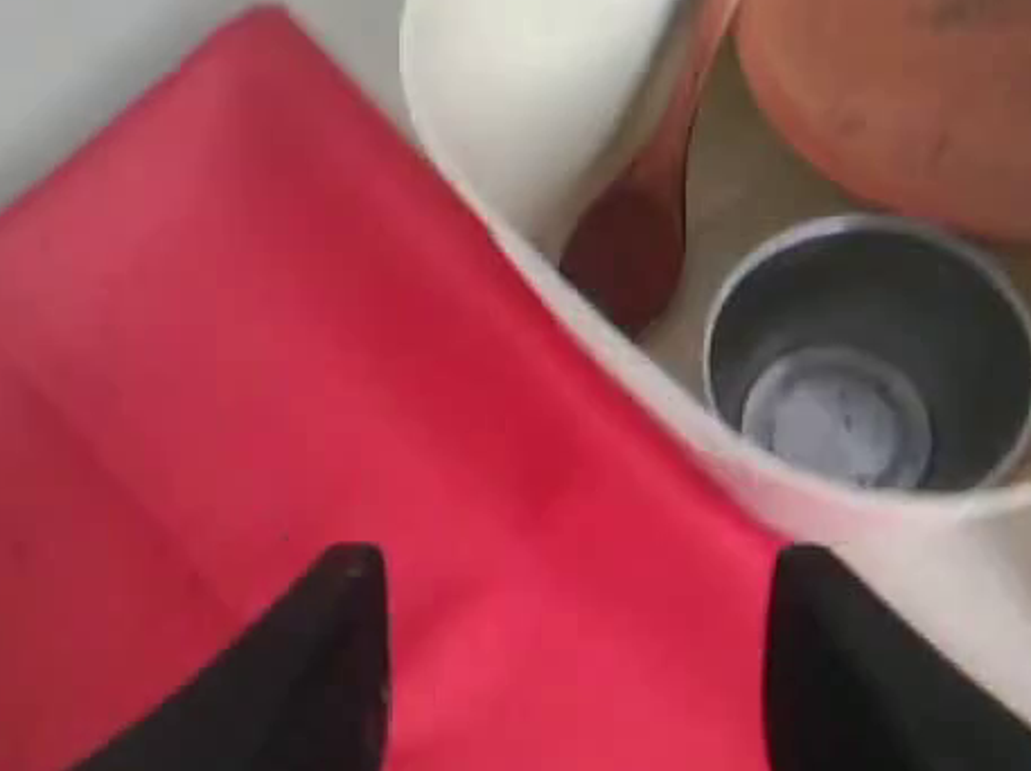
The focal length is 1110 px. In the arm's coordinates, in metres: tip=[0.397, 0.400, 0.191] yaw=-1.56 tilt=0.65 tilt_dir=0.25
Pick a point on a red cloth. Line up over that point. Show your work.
Red cloth: at (240, 348)
Going straight down, the gripper lands at: (683, 623)
Offset right in the picture: about -0.141 m
Offset up in the picture: about 0.084 m
Picture right, in the arm's axes = (cos(yaw), sin(yaw)) = (cos(-1.56), sin(-1.56)) = (0.011, -1.000)
Picture up, in the arm's axes = (-sin(yaw), cos(yaw)) = (1.000, 0.011)
Move = offset right * picture right + offset up * picture up = -0.141 * (0.011, -1.000) + 0.084 * (1.000, 0.011) = (0.082, 0.142) m
Target = tip + move = (0.397, 0.400) + (0.082, 0.142) = (0.479, 0.542) m
Length of the move = sqrt(0.082^2 + 0.142^2) = 0.164 m
Lined up before moving (within 0.02 m)? 0.164 >= 0.02, so no
